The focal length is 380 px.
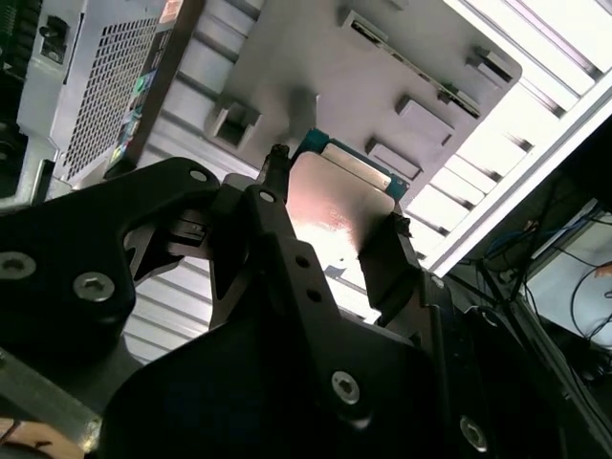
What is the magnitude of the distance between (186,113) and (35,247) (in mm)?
322

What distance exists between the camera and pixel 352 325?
84 mm

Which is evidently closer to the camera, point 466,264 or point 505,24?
point 505,24

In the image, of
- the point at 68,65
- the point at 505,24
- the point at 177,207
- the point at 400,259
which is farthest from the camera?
the point at 505,24

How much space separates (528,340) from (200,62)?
1212 mm

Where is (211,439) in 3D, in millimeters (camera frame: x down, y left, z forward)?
(31, 13, 54)

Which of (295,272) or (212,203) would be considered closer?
(295,272)

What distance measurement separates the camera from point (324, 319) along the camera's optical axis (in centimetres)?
7.4

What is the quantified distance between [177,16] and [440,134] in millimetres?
246

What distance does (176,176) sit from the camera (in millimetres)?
101

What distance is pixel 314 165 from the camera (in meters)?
0.14

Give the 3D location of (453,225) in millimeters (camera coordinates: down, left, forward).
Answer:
(-3, -166, 421)

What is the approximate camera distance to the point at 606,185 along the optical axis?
1.05 m

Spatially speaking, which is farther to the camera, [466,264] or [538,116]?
[466,264]

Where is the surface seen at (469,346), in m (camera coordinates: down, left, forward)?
(0.029, -0.040, 0.091)

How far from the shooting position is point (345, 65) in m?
0.33

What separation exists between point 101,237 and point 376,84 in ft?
1.02

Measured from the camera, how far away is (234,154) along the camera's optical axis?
0.38m

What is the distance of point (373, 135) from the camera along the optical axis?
1.182 ft

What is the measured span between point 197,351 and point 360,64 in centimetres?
31.5

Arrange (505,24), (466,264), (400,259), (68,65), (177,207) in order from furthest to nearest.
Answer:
(466,264)
(505,24)
(68,65)
(400,259)
(177,207)

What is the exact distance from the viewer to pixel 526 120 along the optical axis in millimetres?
357

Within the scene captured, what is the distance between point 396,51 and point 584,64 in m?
0.17
